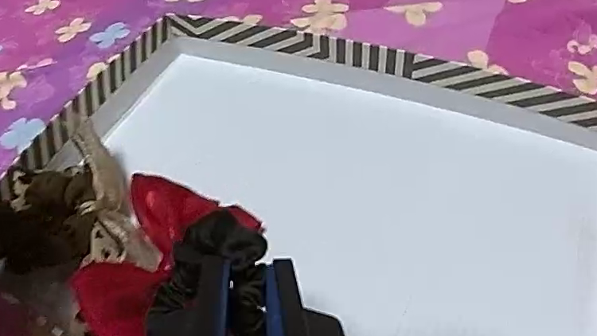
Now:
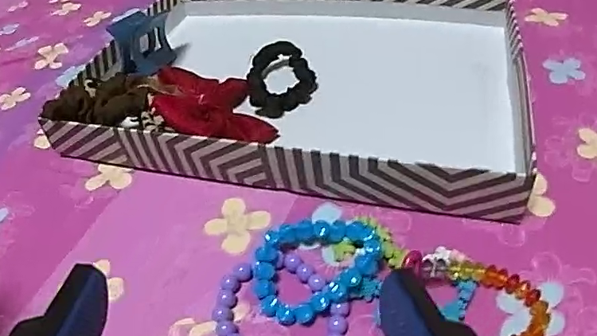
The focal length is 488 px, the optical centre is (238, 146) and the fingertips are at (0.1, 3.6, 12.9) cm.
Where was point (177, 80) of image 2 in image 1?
[139, 204]
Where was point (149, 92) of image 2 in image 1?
[94, 229]
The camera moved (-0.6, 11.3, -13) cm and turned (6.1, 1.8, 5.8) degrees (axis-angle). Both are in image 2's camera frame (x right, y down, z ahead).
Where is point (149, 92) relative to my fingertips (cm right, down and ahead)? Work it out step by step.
In image 1: (94, 229)
Lens distortion: small
Corrected for the turn = (94, 229) rotated by (-6.1, -1.8, -5.8) degrees = (85, 300)
Disparity in y = 300 - 92 = 208 px
Pixels from centre = 300 - 146 = 154 px
Depth = (focal length * move down - pixels from centre * move ahead) / disparity = (488 * 11.3 - 154 * (-13)) / 208 = (5514.4 - (-2002)) / 208 = 7516.4 / 208 = 36.1 cm
Right of the camera ≈ -6.7 cm
Down from the camera ≈ -4.1 cm
From the fingertips = (right, down, depth) - fingertips = (-6.7, -4.1, 36.1) - (0.1, 3.6, 12.9) = (-6.8, -7.7, 23.2) cm
If I closed now, would that point be between the fingertips? no
